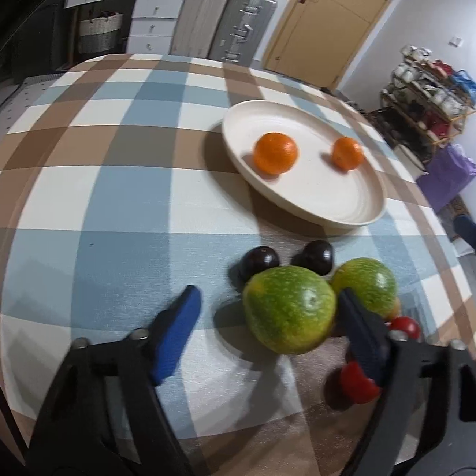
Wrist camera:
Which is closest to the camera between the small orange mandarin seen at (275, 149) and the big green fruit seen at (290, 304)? big green fruit
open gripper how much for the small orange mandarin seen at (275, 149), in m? 0.037
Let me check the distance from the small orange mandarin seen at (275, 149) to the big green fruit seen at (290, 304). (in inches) 5.2
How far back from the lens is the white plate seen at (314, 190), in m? 0.221
